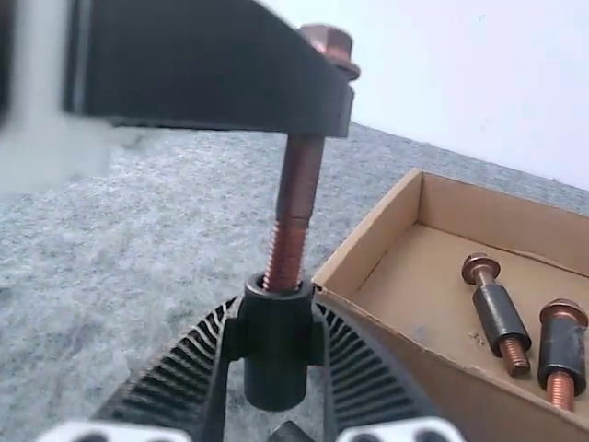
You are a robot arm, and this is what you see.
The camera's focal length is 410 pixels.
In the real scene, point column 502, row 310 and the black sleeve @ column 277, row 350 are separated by 141 mm, point to point.
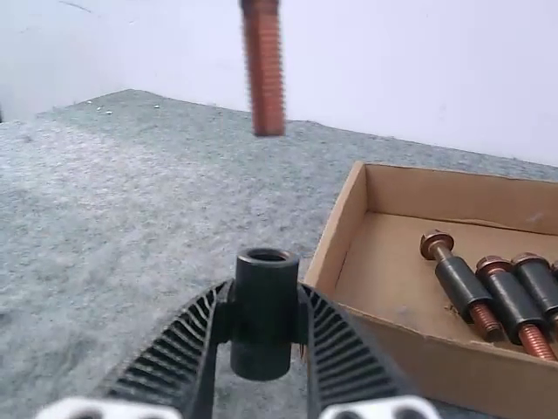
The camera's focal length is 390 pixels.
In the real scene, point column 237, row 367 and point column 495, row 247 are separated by 206 mm, point to point.
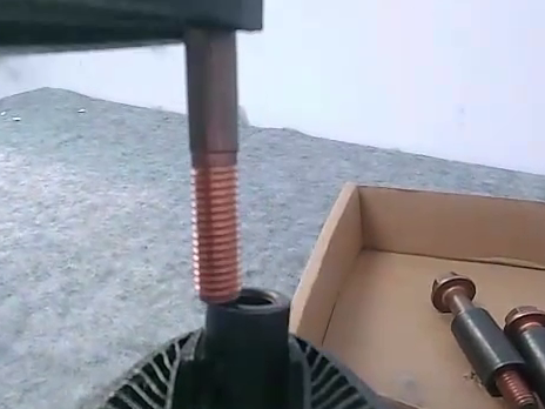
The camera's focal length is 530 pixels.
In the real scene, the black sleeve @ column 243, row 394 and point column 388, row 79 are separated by 364 mm, point to point.
